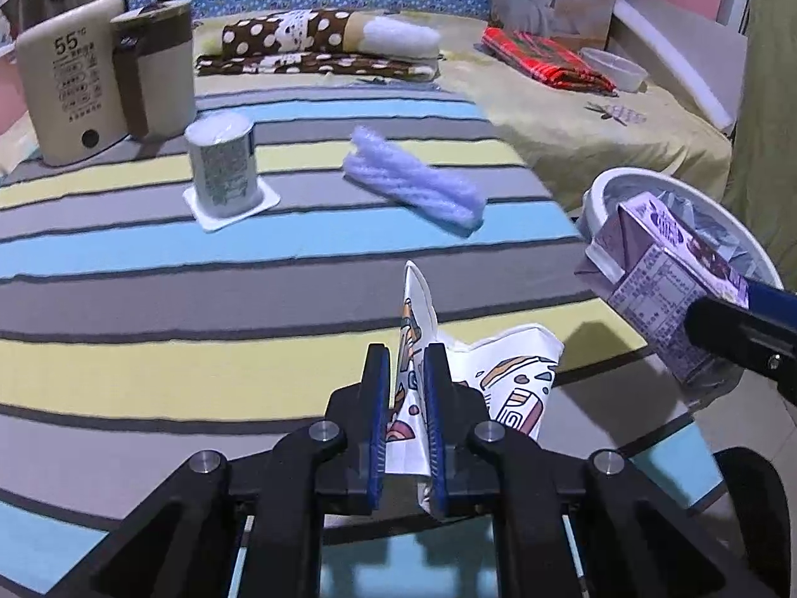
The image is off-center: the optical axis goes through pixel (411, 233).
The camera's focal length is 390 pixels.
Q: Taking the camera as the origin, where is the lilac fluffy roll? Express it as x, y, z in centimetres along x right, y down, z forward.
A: (0.6, -5.2, 26.5)
